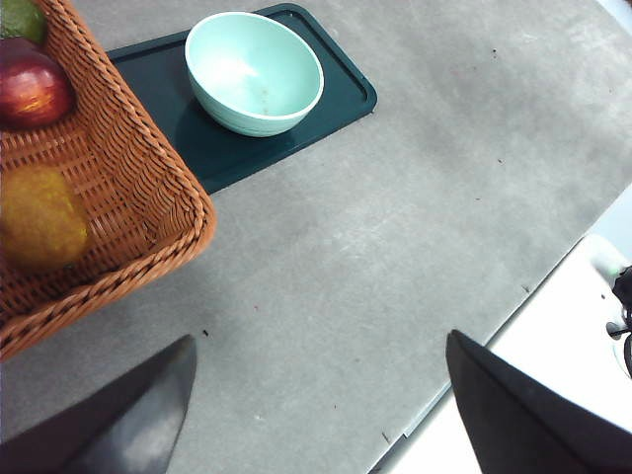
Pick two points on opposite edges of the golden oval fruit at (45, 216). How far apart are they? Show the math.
True span ≈ 6.9 cm
Opposite edges: (45, 166), (45, 269)
Apparent span = 269 − 166 = 103 px
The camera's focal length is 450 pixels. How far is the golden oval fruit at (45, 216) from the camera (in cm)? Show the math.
Depth = focal length × true span / apparent span = 450 × 6.9 / 103 = 30.1 cm
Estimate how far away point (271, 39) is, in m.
0.43
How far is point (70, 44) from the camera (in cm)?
34.1
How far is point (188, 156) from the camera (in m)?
0.39
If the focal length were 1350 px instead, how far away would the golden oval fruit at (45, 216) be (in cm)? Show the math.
Depth = focal length × true span / apparent span = 1350 × 6.9 / 103 = 90.4 cm
